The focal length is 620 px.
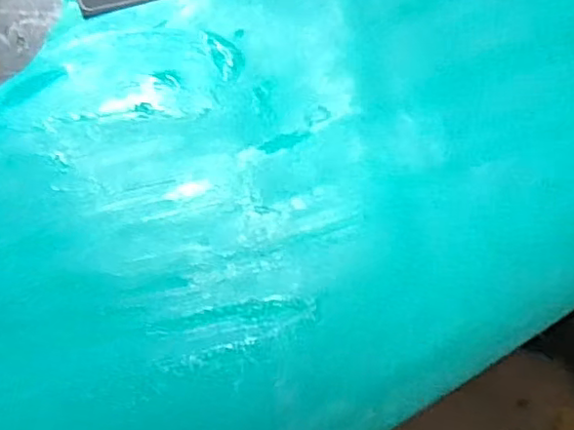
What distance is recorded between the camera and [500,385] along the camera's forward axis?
123.4 centimetres

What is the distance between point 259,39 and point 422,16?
10.8 cm

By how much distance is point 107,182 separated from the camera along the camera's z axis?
385 millimetres

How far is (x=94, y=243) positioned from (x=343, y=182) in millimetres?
162

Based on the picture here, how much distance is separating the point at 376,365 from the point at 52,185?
0.764 ft

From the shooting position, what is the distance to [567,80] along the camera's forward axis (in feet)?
1.42

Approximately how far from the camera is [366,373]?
419 millimetres

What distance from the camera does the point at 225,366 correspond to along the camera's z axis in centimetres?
39.6

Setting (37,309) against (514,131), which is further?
(514,131)

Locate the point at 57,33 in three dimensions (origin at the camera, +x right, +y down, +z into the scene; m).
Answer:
(-0.151, -0.120, 0.382)

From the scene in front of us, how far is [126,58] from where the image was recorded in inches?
15.13

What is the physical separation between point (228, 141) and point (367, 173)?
0.09 meters

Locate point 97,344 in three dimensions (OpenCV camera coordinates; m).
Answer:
(-0.118, 0.081, 0.381)

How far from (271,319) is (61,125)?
18.0 centimetres

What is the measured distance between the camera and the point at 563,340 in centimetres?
123.4

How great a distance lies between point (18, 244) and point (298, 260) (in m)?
0.18

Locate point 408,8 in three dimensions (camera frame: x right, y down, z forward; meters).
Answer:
(0.078, -0.138, 0.422)

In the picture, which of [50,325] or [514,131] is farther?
[514,131]

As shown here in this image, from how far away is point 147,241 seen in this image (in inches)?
15.29

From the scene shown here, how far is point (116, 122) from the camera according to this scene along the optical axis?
0.38 meters
